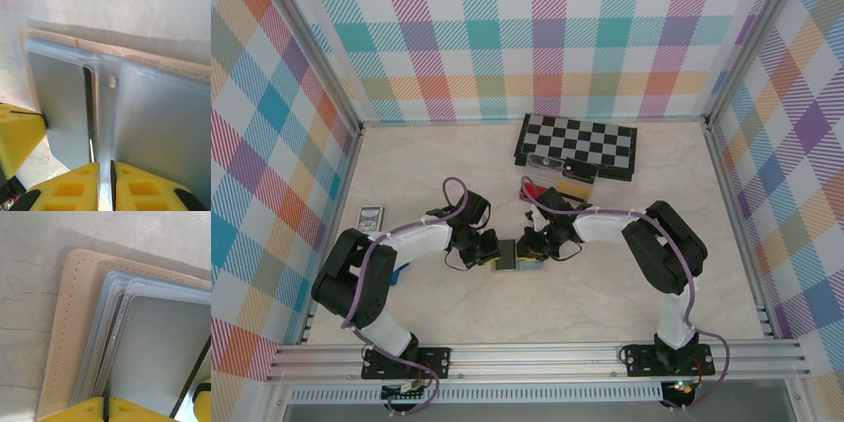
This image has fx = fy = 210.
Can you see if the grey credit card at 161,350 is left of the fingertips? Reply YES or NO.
NO
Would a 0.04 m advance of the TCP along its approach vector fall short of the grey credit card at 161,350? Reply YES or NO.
NO
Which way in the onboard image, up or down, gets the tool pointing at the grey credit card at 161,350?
Seen from the hand camera, aiming at the grey credit card at 161,350 calls for a shift up.
